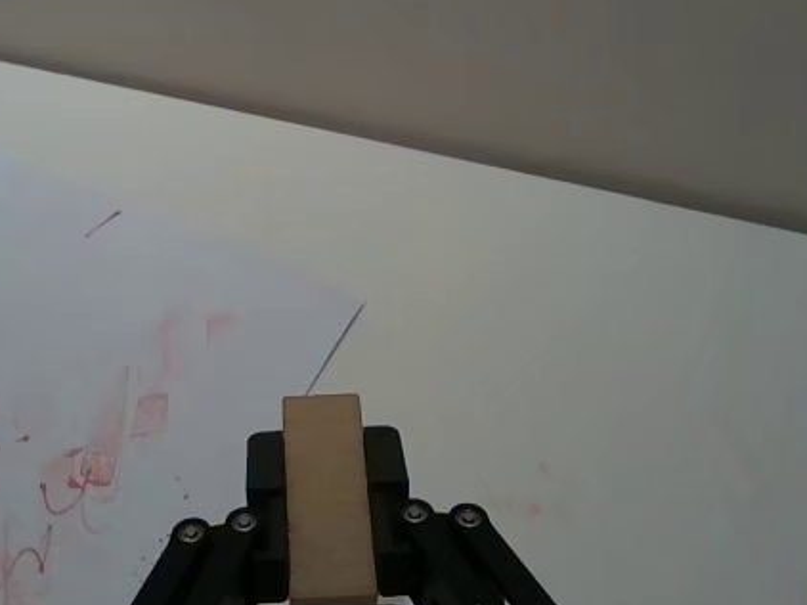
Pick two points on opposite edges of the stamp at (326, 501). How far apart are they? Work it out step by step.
Actual size ≈ 1.6 cm
Edges: (286, 504), (368, 499)
Apparent size = √((368 − 286)² + (504 − 499)²) = 82 px
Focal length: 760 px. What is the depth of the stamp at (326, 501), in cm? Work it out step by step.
Depth = focal length × actual size ÷ apparent size = 760 × 1.6 ÷ 82 = 14.8 cm
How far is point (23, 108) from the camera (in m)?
0.418
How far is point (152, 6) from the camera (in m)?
0.395
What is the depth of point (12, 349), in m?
0.310
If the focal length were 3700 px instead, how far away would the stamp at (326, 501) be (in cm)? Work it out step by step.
Depth = focal length × actual size ÷ apparent size = 3700 × 1.6 ÷ 82 = 72.2 cm
